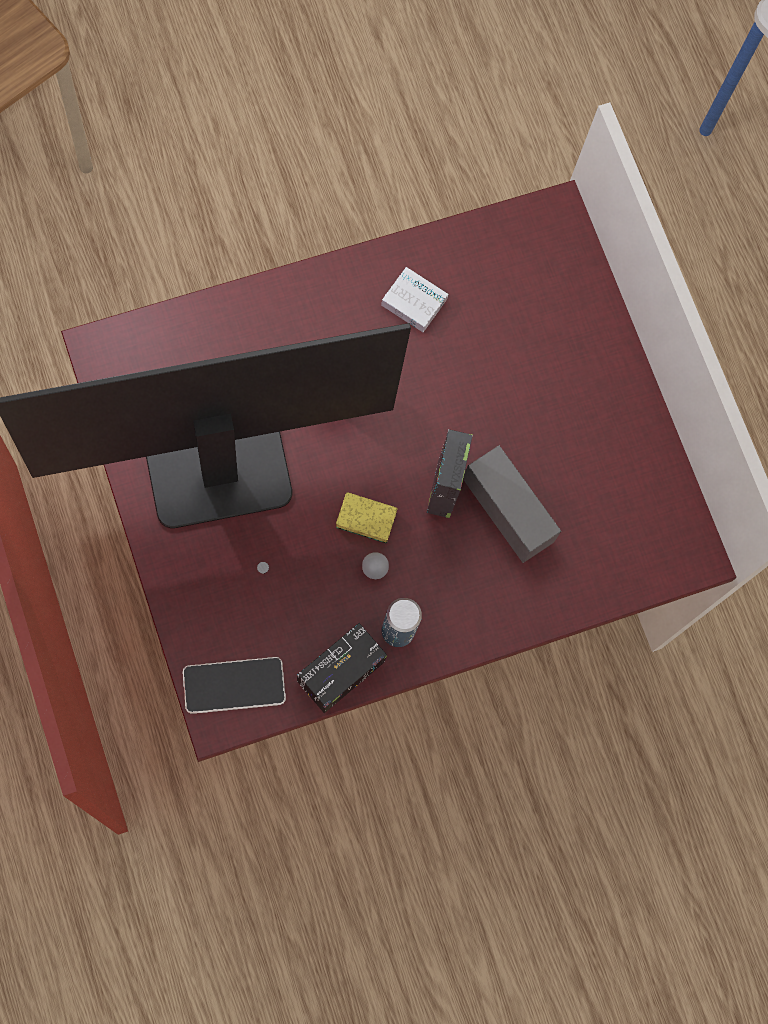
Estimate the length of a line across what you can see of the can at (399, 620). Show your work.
Actual size ≈ 5.3 cm
Opposite edges: (385, 615), (417, 628)
Size in pixels = √((417 - 385)² + (628 - 615)²) = 35 px
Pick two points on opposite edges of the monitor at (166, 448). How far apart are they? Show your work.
Actual size ≈ 55.7 cm
Opposite edges: (30, 473), (393, 407)
Size in pixels = √((393 - 30)² + (473 - 407)²) = 369 px
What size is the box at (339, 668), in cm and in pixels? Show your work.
Actual size ≈ 13.0 cm
Opposite edges: (309, 694), (374, 640)
Size in pixels = √((374 - 309)² + (694 - 640)²) = 85 px
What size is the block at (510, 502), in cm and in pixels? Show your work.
Actual size ≈ 17.6 cm
Opposite edges: (479, 458), (543, 549)
Size in pixels = √((543 - 479)² + (549 - 458)²) = 111 px
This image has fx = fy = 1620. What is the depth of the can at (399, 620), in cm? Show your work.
Depth = focal length · actual size / size in pixels = 1620 · 5.3 / 35 = 245.3 cm
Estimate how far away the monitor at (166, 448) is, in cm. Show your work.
Depth = focal length · actual size / size in pixels = 1620 · 55.7 / 369 = 244.5 cm
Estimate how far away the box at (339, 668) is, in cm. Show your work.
Depth = focal length · actual size / size in pixels = 1620 · 13.0 / 85 = 247.8 cm
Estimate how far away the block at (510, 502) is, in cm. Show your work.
Depth = focal length · actual size / size in pixels = 1620 · 17.6 / 111 = 256.9 cm
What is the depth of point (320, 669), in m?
2.469
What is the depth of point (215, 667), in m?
2.522
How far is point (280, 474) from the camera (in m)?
2.608
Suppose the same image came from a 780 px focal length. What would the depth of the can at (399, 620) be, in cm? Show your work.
Depth = focal length · actual size / size in pixels = 780 · 5.3 / 35 = 118.1 cm
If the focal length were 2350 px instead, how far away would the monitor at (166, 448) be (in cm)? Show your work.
Depth = focal length · actual size / size in pixels = 2350 · 55.7 / 369 = 354.7 cm
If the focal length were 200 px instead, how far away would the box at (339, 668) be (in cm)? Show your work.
Depth = focal length · actual size / size in pixels = 200 · 13.0 / 85 = 30.6 cm
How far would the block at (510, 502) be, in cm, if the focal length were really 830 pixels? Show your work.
Depth = focal length · actual size / size in pixels = 830 · 17.6 / 111 = 131.6 cm
